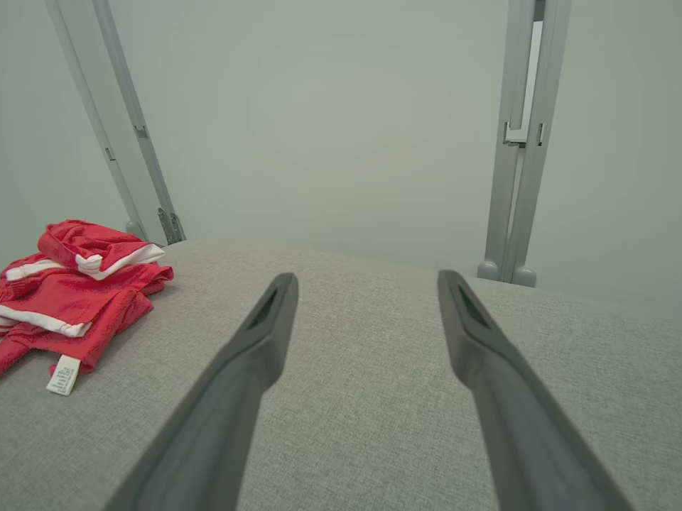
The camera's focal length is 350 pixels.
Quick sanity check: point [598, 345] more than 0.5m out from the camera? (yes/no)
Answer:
No
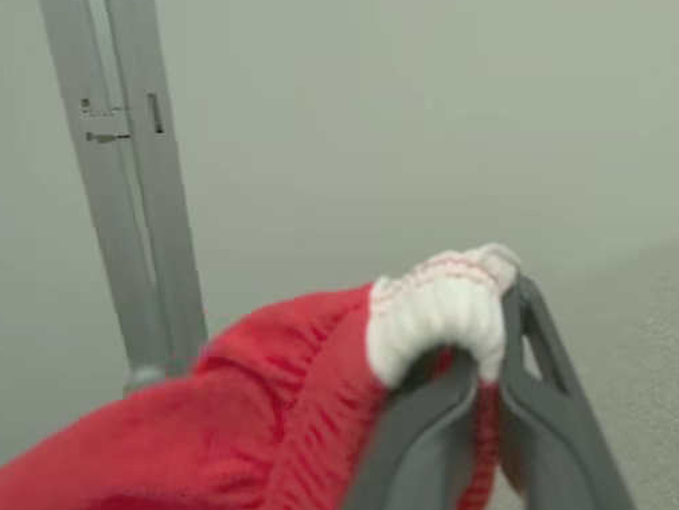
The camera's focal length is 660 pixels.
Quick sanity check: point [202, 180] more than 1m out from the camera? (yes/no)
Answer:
No
